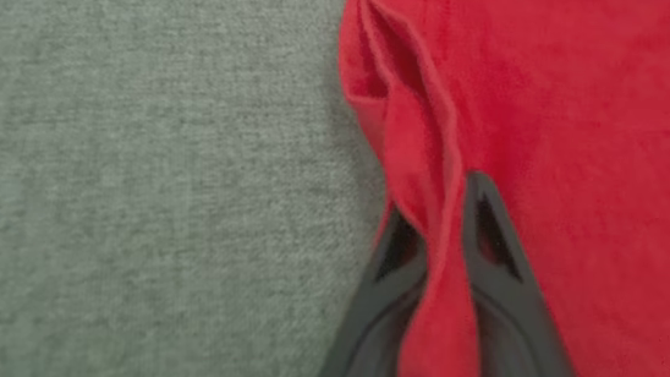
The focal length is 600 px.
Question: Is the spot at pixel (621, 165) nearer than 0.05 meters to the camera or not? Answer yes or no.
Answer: no

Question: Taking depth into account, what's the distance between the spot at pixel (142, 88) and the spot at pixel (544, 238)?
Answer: approximately 0.082 meters

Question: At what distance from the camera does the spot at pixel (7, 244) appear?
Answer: approximately 0.100 meters

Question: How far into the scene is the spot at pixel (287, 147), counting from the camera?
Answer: approximately 0.114 meters

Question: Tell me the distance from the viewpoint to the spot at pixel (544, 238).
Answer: approximately 0.098 meters

